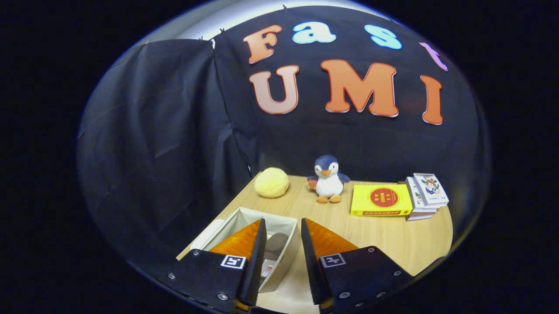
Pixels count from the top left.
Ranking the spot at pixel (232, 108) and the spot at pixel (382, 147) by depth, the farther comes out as the spot at pixel (232, 108).
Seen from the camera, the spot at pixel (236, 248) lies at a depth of 9 cm.
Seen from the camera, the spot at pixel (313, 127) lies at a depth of 74 cm.
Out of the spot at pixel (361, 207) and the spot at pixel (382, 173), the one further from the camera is the spot at pixel (382, 173).
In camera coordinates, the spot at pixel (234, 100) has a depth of 87 cm.
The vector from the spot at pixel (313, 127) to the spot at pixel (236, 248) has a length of 74 cm.
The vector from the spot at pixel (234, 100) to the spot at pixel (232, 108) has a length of 6 cm.
